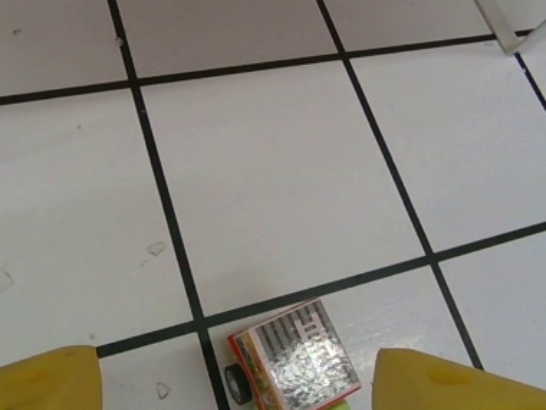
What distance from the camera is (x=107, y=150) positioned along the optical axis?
0.214 meters

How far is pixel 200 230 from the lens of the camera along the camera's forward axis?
0.702 ft

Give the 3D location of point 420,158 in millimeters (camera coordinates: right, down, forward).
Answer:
(65, -21, 257)

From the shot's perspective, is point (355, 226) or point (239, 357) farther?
point (355, 226)

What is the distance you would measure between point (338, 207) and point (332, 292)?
1.39 inches

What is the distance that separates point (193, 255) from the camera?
209mm

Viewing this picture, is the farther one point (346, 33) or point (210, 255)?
point (346, 33)

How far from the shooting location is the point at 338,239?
230mm

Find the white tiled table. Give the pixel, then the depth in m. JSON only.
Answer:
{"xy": [232, 193], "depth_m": 0.223}

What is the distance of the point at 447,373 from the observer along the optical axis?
0.274 feet

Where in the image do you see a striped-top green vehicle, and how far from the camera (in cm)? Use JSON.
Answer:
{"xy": [296, 387], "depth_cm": 16.7}

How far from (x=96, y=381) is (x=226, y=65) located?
0.176 metres

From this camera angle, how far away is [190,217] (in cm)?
21.4

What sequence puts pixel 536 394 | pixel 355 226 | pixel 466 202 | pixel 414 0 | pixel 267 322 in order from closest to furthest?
1. pixel 536 394
2. pixel 267 322
3. pixel 355 226
4. pixel 466 202
5. pixel 414 0

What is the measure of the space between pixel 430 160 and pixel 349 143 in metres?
0.039

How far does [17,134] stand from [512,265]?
208 mm

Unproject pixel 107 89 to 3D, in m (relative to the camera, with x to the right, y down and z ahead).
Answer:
(-0.067, -0.046, 0.223)

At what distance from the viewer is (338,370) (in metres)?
0.173

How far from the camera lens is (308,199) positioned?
0.762 feet
